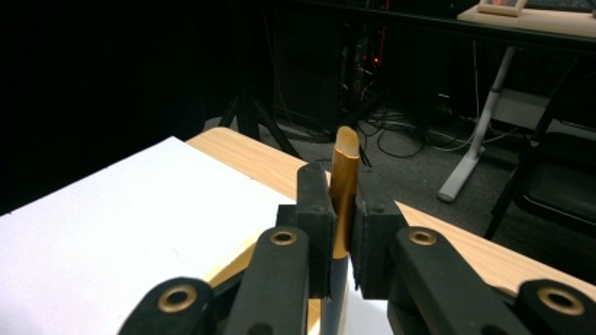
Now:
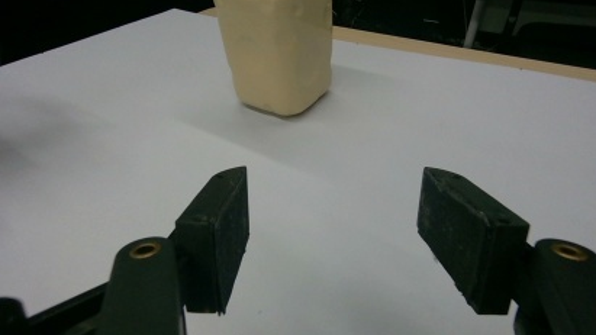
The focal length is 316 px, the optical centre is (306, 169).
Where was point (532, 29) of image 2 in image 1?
[553, 143]
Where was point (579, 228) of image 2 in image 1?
out of view
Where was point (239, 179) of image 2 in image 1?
on the gripper
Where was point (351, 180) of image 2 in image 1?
out of view
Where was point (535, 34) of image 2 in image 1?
[557, 149]
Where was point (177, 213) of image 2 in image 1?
out of view
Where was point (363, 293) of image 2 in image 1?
out of view
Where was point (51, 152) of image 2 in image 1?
out of view
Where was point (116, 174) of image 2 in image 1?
out of view
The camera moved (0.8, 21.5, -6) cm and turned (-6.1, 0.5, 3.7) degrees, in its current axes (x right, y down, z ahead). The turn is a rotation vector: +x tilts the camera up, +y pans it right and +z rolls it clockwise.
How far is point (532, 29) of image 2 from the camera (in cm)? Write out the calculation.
Same point in image 1: (553, 143)
Lens distortion: small
Without the rotation = (553, 143) rotated by (6.1, -0.5, -3.7) degrees = (549, 93)
Parallax in y = 93 - 29 = 64 px
Pixels from centre = 93 - 169 = -76 px
Depth = (focal length * move down - pixels from centre * move ahead) / parallax = (316 * 21.5 - (-76) * (-6)) / 64 = (6794 - 456) / 64 = 6338 / 64 = 99.0 cm
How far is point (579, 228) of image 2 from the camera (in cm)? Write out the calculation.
Same point in image 1: out of view, so can't triangulate
Estimated depth: about 19.8 cm
